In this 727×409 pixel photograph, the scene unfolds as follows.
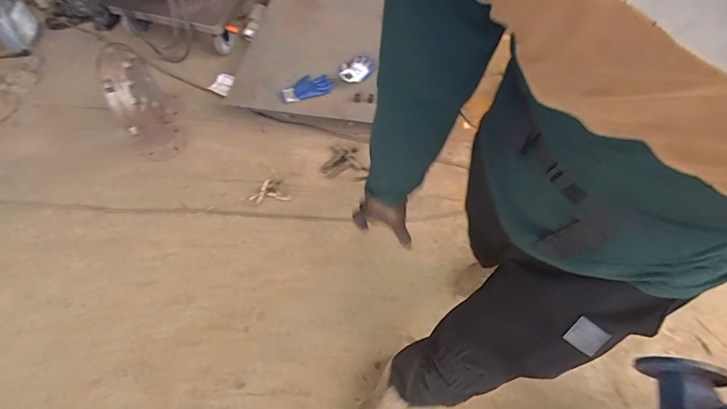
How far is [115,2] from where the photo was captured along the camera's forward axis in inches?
70.06

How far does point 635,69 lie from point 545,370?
0.487 meters

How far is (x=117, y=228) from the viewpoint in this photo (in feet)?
4.793

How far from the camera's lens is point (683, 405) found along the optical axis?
84.2cm

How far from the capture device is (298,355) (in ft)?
4.139

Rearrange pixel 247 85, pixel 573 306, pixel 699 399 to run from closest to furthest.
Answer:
pixel 573 306, pixel 699 399, pixel 247 85

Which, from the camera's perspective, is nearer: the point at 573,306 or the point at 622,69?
the point at 622,69

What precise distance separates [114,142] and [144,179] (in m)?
0.228

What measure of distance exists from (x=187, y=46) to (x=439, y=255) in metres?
1.499

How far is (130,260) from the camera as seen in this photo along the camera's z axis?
140.1 centimetres

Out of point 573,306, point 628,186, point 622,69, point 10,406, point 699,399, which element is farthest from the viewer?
point 10,406

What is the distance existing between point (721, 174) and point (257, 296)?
128.3 cm

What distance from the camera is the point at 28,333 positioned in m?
1.303

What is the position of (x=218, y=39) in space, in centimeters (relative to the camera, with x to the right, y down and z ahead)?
(-66.9, -76.3, 181.4)

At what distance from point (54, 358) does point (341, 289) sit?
925 mm

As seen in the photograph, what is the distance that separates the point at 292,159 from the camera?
5.226 feet

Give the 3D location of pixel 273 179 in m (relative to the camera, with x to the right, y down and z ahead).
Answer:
(-0.352, -0.099, 1.539)

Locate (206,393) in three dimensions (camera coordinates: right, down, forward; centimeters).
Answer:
(-47.5, 57.3, 120.7)

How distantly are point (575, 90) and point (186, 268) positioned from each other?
1.408m

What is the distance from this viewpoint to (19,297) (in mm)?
1346

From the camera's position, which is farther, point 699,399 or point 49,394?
point 49,394

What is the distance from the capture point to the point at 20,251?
1424 millimetres
